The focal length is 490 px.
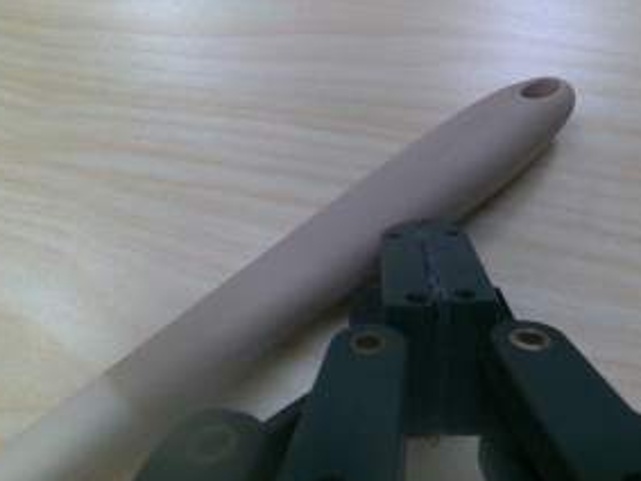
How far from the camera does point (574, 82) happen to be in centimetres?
14.0

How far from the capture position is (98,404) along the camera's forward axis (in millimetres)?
82

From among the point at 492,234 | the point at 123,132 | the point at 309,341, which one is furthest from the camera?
the point at 123,132

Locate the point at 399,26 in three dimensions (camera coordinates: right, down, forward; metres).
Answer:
(0.026, -0.070, 0.157)

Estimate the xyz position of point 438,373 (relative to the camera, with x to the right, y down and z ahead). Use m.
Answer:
(0.018, 0.021, 0.075)

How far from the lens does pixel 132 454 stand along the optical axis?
88 millimetres

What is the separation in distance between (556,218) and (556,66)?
5.6 centimetres

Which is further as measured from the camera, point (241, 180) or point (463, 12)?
point (463, 12)

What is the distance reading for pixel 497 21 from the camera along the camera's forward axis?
0.508ft

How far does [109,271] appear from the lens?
0.402 ft

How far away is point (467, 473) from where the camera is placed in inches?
3.16

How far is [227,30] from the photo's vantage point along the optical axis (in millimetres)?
161

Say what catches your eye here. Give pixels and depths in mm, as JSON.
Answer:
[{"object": "beige ladle", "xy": [349, 243], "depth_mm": 93}]

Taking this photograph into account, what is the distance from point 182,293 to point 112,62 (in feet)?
0.276

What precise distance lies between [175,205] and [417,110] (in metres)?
0.072

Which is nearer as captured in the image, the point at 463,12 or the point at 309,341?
the point at 309,341

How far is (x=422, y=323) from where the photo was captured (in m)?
0.074

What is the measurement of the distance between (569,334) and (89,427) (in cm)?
9.5
